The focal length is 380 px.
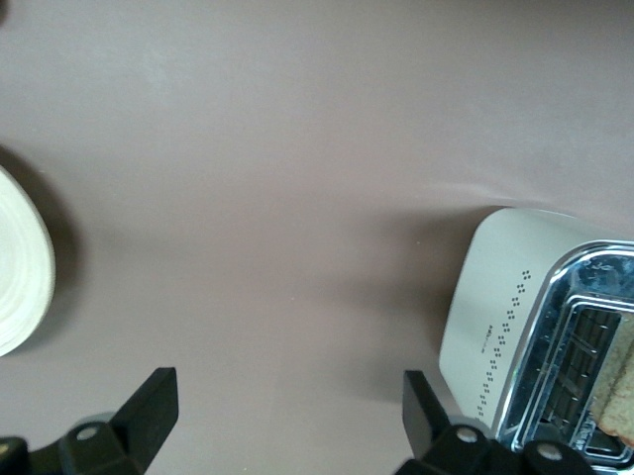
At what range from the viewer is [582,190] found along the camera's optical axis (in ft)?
1.525

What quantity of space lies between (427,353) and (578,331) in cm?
20.4

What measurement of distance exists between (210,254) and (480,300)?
321 millimetres

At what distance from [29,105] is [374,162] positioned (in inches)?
15.81

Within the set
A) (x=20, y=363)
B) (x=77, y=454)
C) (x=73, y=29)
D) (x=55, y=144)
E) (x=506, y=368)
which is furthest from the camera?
(x=20, y=363)

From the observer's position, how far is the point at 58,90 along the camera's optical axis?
429mm

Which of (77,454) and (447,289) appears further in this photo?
(447,289)

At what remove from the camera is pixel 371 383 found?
0.532 meters

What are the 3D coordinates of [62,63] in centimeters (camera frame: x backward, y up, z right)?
(-42.2, 19.5, -28.5)

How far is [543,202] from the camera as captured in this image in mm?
468

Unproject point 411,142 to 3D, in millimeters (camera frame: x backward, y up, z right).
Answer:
(-448, 113, 108)

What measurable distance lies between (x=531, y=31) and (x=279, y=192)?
0.333 metres

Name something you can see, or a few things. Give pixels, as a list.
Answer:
- bread (620, 391)

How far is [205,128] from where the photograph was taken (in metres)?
0.441

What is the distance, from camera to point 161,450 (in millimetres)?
559

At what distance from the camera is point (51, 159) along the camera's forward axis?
1.472 ft

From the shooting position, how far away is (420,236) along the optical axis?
18.78 inches

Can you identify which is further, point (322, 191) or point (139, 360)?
point (139, 360)
